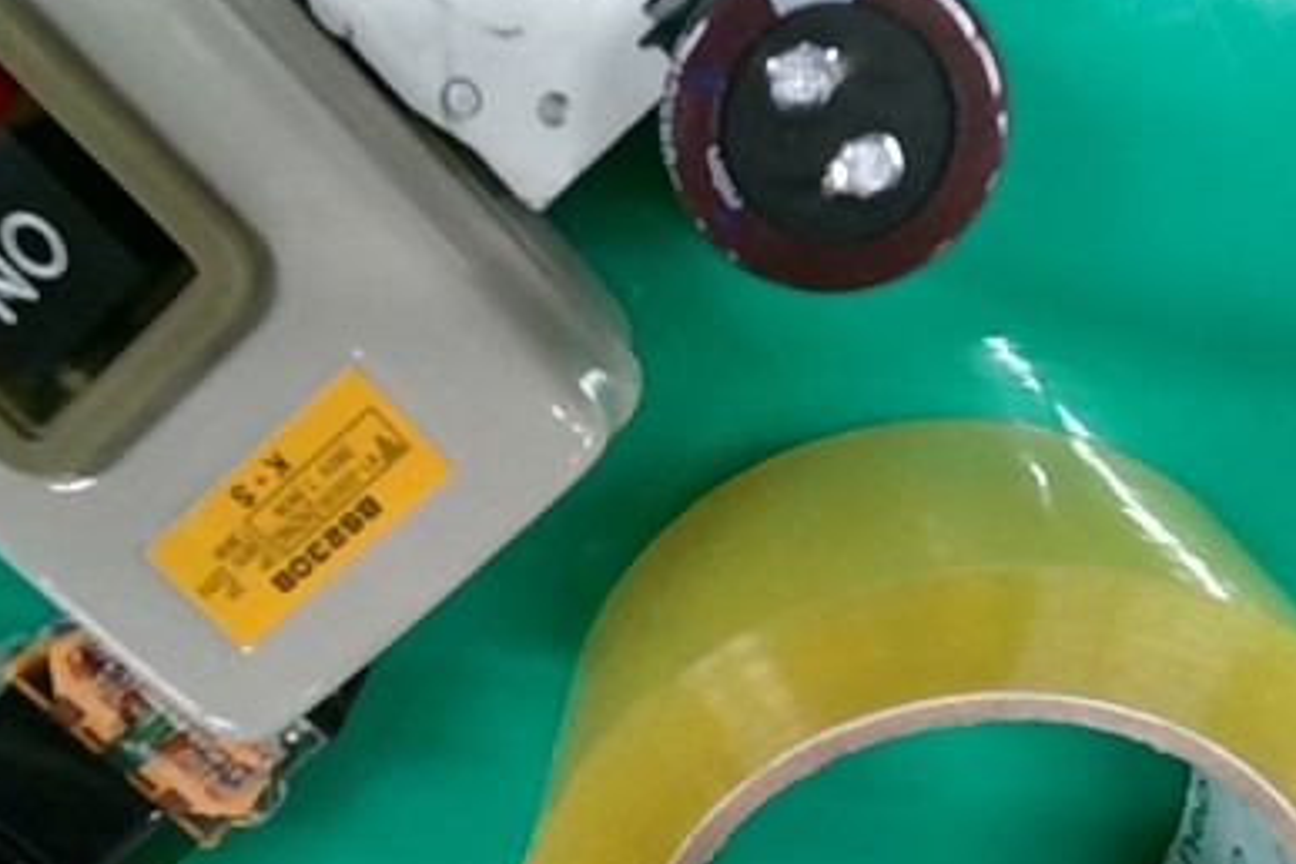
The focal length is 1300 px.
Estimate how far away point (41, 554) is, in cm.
12.8
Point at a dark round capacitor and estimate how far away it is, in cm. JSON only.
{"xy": [835, 115], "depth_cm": 11.2}
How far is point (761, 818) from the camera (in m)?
0.195
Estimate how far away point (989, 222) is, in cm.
16.4
